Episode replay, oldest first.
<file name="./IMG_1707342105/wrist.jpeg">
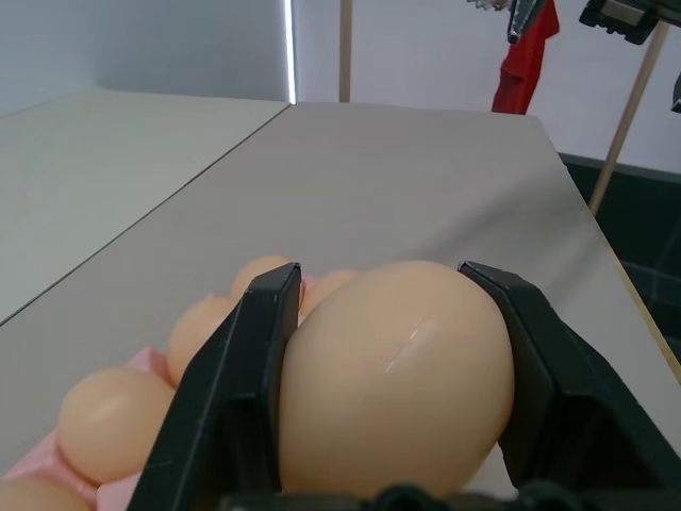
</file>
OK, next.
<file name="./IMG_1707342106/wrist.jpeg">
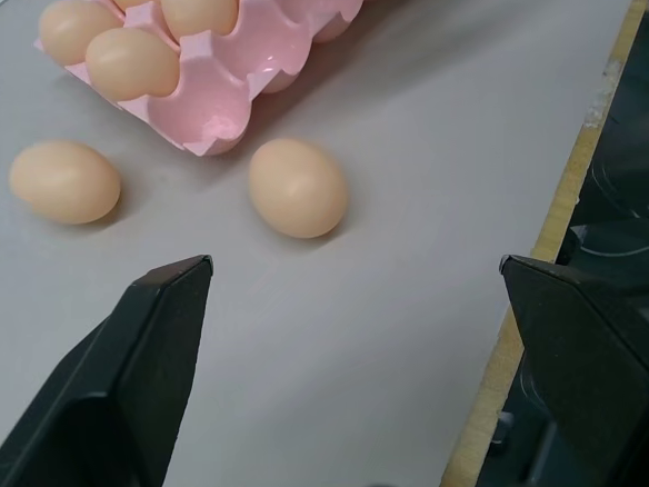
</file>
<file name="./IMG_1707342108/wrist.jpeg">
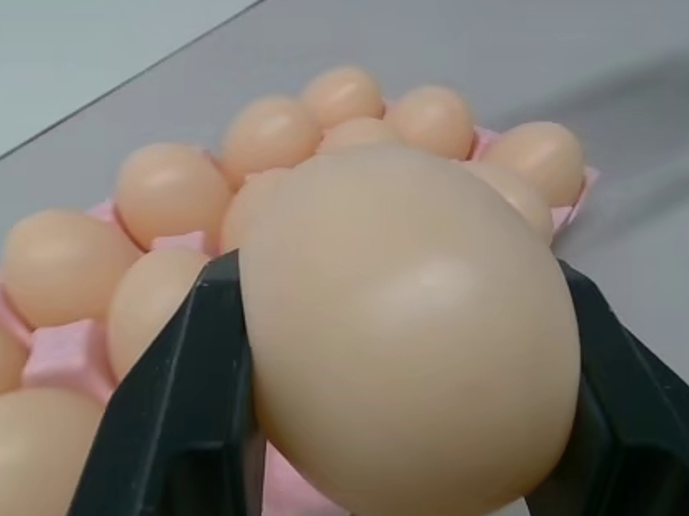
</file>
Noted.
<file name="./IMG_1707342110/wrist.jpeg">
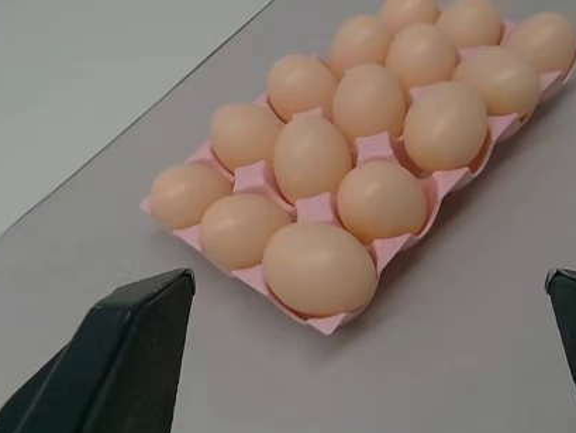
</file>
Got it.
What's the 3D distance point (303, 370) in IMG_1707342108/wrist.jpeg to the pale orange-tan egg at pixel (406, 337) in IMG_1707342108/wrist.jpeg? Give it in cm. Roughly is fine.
1 cm

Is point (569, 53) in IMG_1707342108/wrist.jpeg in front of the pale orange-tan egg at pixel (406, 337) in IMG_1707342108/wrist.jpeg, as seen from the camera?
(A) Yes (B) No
(B)

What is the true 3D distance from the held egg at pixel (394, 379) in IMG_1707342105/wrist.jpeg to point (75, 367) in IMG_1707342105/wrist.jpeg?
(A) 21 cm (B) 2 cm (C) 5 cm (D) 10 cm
(A)

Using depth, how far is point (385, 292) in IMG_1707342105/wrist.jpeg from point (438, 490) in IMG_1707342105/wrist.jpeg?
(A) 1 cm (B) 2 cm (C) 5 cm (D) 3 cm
(D)

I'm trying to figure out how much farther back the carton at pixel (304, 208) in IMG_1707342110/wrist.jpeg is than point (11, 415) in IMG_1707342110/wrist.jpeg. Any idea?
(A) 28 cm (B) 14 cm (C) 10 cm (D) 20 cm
(D)

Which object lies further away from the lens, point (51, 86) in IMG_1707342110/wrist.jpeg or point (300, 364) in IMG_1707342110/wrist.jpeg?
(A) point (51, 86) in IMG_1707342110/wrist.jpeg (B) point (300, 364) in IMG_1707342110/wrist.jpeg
(A)

